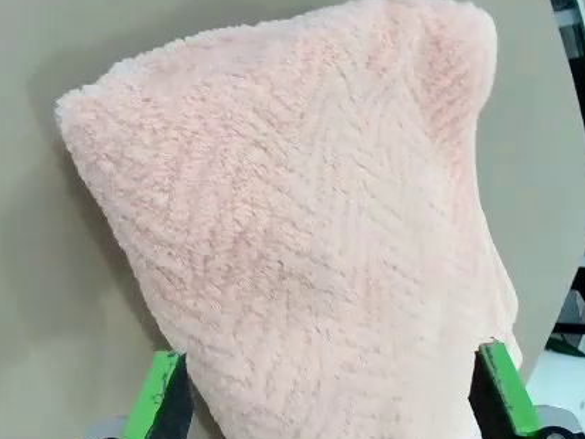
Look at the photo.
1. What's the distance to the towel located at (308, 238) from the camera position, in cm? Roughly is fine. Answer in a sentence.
The towel located at (308, 238) has a depth from the camera of 18 centimeters.
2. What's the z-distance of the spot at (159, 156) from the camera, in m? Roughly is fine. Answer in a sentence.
From where the picture was taken, the spot at (159, 156) is about 0.15 meters away.
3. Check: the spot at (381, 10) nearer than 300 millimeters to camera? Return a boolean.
true
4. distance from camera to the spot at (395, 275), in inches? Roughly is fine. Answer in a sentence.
From where the picture was taken, the spot at (395, 275) is about 8 inches away.
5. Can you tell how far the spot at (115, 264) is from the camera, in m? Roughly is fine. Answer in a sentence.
From the viewpoint of this photo, the spot at (115, 264) is 0.19 meters away.
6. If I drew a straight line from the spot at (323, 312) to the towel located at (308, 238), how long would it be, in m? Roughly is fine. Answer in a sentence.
A string stretched from the spot at (323, 312) to the towel located at (308, 238) would measure 0.03 meters.
